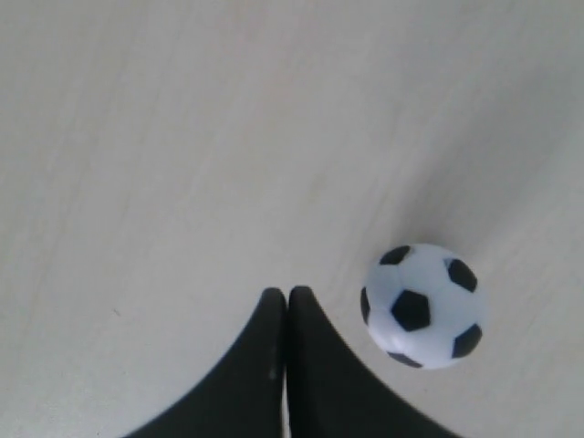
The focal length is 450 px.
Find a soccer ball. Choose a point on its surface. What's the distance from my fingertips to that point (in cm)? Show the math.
Where the fingertips would meet: at (288, 320), depth ≈ 12.0 cm
Soccer ball: at (422, 305), depth ≈ 11.7 cm
Forward = object depth − fingertip depth = 11.7 − 12.0 = -0.3 cm
Right of the fingertips ≈ 3.5 cm
Down from the fingertips ≈ -0.5 cm
Distance = √(forward² + right² + down²) = √((-0.3)² + 3.5² + (-0.5)²) = 3.5 cm
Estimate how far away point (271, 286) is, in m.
0.15
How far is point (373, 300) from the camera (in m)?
0.12
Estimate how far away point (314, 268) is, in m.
0.15
